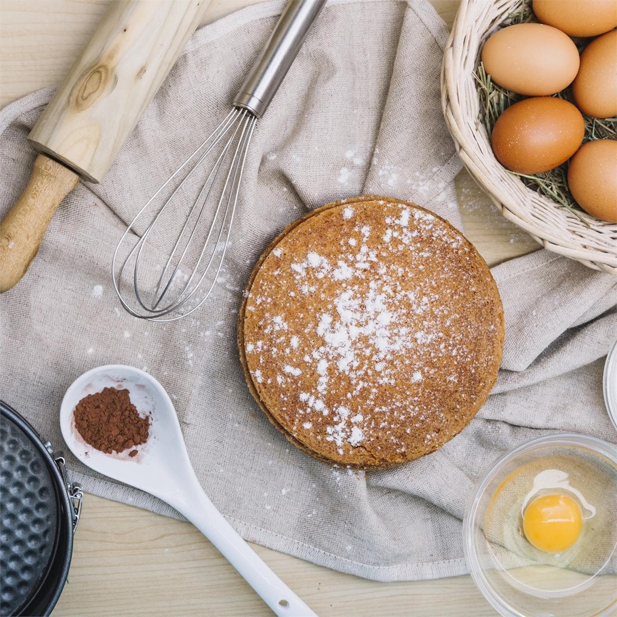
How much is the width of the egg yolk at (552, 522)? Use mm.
37 mm wide.

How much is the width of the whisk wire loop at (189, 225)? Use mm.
58 mm wide.

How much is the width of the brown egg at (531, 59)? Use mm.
41 mm wide.

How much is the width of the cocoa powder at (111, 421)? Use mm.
48 mm wide.

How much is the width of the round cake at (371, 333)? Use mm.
164 mm wide.

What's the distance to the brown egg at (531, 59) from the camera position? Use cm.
Looks like 53.0 cm.

